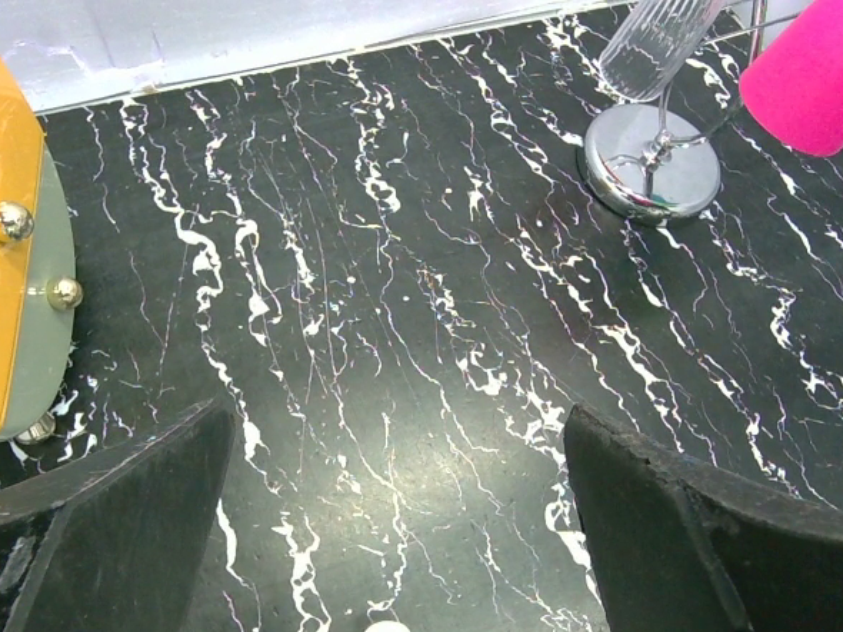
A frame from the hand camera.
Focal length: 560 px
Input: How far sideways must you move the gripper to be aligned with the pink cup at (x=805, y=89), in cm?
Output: right 24.2 centimeters
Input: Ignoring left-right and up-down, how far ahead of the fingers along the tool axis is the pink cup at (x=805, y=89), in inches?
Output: approx. 10.0 inches
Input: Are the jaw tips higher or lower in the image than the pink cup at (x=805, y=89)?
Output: lower
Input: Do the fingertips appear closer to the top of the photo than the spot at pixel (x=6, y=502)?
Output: yes
